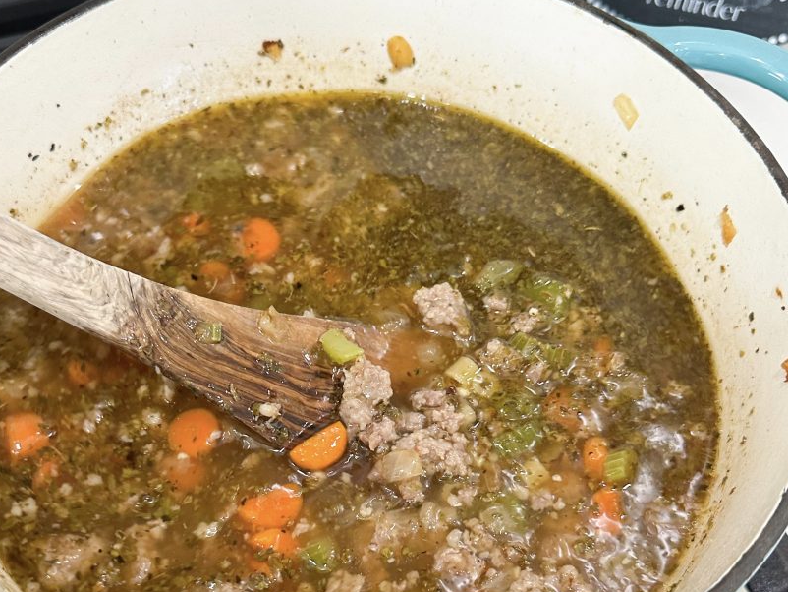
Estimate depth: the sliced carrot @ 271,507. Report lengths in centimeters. 49.7 centimeters
